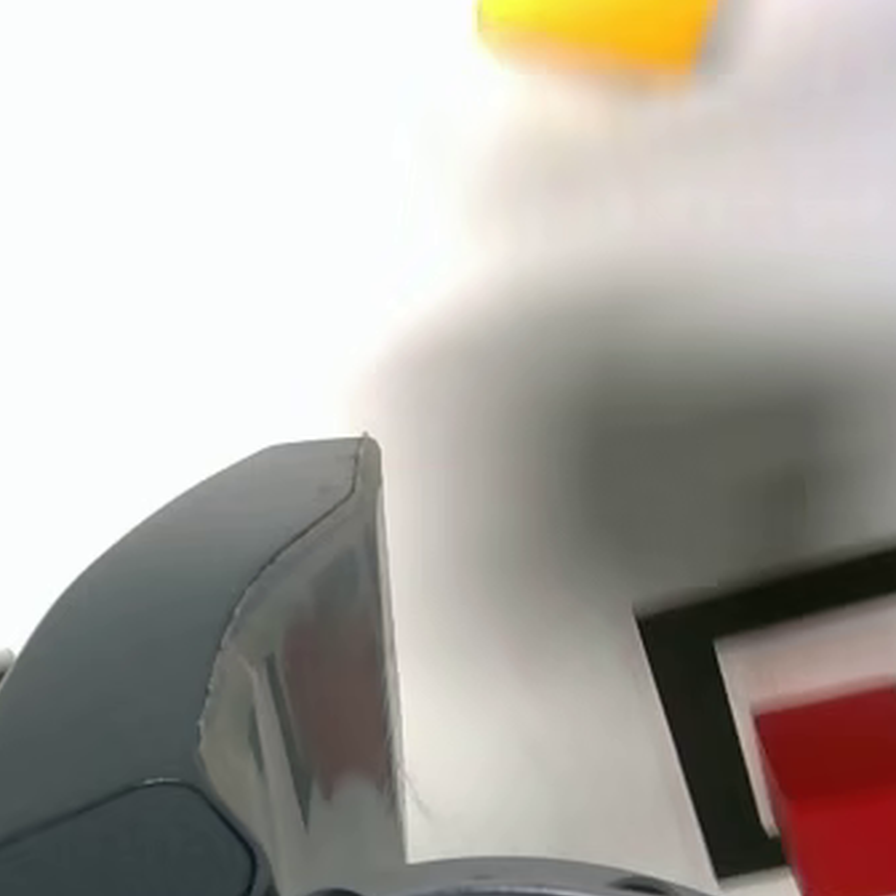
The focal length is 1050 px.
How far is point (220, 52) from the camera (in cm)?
22.2
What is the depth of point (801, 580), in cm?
27.1
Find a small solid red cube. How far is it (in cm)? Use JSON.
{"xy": [865, 796], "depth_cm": 25.5}
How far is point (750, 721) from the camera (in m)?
0.294
